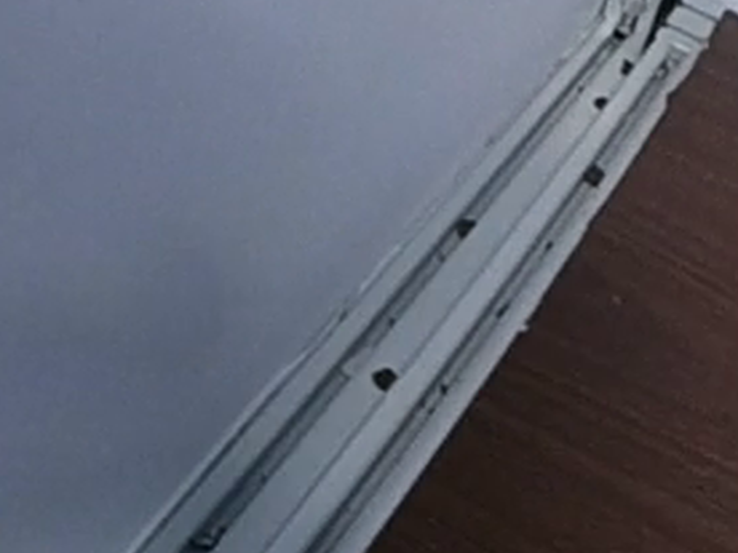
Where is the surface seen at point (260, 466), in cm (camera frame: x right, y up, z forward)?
(-3.2, -5.5, 25.7)

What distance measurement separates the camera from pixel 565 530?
0.25 metres

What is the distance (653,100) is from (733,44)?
83 millimetres

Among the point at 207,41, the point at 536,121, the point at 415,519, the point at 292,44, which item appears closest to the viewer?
the point at 207,41

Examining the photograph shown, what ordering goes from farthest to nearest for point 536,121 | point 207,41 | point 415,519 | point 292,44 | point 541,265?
point 536,121
point 541,265
point 415,519
point 292,44
point 207,41

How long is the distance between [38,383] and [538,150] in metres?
0.25

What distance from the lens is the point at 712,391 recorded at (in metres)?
0.28

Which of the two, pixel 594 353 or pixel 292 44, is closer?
pixel 292 44

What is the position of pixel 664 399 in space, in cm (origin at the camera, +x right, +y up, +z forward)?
(9.6, -3.9, 28.1)

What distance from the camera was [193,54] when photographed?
0.17 m

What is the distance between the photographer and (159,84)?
0.535ft

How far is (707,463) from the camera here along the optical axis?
0.875 feet

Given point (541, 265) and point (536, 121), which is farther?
point (536, 121)

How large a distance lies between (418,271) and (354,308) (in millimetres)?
28

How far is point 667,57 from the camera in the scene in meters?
0.42

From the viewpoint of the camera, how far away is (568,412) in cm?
27.4

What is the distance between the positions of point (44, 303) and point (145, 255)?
0.03 m

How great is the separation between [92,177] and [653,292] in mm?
217

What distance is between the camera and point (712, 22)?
0.45 meters

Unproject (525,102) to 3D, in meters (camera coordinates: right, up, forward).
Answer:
(0.069, 0.077, 0.390)

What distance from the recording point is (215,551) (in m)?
0.24

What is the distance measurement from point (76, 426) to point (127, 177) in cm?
5.9
